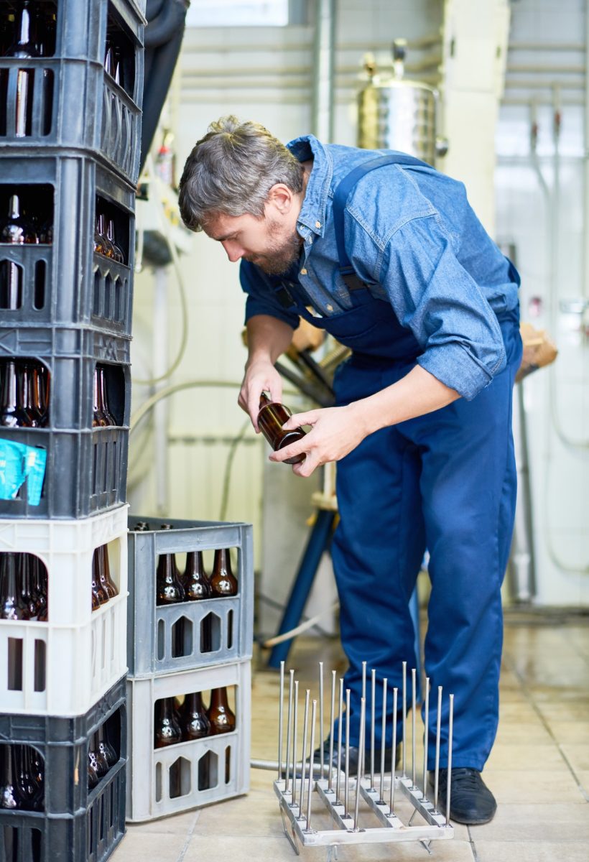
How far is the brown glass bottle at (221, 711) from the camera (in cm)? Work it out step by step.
Edge pixels: (215, 688), (224, 733)
Physical size ≈ 9.0 cm
Apparent size = √((224 − 215)² + (733 − 688)²) = 46 px
Focal length ≈ 920 px
Distance = focal length × physical size ÷ apparent size = 920 × 9.0 ÷ 46 = 180.0 cm
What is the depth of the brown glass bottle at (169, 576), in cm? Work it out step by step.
Edge pixels: (171, 553), (171, 604)
Physical size ≈ 9.7 cm
Apparent size = 604 − 553 = 51 px
Distance = focal length × physical size ÷ apparent size = 920 × 9.7 ÷ 51 = 175.0 cm
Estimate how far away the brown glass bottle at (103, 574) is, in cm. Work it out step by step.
Edge pixels: (104, 544), (104, 603)
Physical size ≈ 9.9 cm
Apparent size = 603 − 544 = 59 px
Distance = focal length × physical size ÷ apparent size = 920 × 9.9 ÷ 59 = 154.4 cm
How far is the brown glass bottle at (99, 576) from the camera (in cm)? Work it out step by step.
Edge pixels: (99, 547), (101, 605)
Physical size ≈ 9.6 cm
Apparent size = √((101 − 99)² + (605 − 547)²) = 58 px
Distance = focal length × physical size ÷ apparent size = 920 × 9.6 ÷ 58 = 152.3 cm
